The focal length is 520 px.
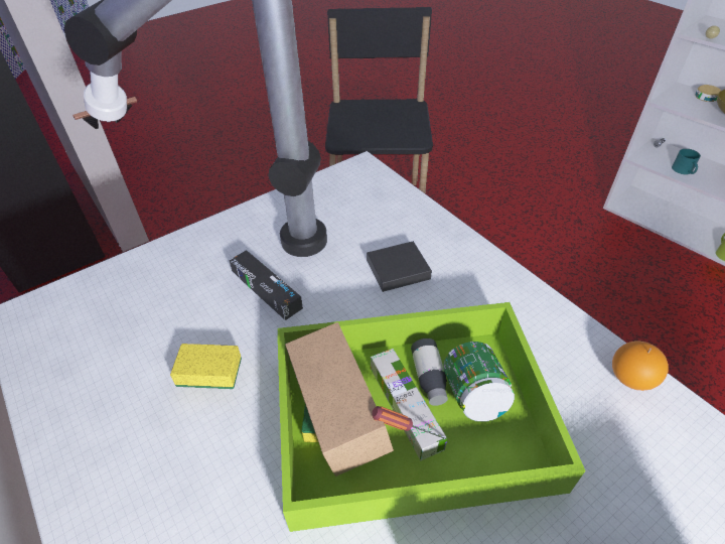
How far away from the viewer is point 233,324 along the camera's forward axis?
966 millimetres

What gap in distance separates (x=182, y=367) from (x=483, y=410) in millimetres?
490

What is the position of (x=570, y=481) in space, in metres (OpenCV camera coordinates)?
(0.282, 0.284, 0.710)

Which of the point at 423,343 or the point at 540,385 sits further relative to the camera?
the point at 423,343

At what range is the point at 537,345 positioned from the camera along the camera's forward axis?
3.043 feet

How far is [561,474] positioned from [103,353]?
77.6 cm

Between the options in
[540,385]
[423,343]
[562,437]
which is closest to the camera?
[562,437]

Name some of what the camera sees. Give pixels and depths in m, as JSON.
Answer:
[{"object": "jar", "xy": [478, 381], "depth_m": 0.758}, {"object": "screwdriver", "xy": [396, 420], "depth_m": 0.699}, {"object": "bottle", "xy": [430, 370], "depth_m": 0.837}]

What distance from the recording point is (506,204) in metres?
2.572

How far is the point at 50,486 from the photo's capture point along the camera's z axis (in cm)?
75.5

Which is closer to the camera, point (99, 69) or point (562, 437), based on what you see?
point (562, 437)

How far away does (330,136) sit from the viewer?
2167 millimetres

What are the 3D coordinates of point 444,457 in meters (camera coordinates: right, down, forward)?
(0.123, 0.278, 0.779)

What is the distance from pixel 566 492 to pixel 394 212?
67.4cm

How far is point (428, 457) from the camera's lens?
0.779 meters

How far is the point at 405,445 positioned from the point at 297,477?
16.8 cm

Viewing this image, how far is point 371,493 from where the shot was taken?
672 mm

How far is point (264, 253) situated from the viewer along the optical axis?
1102mm
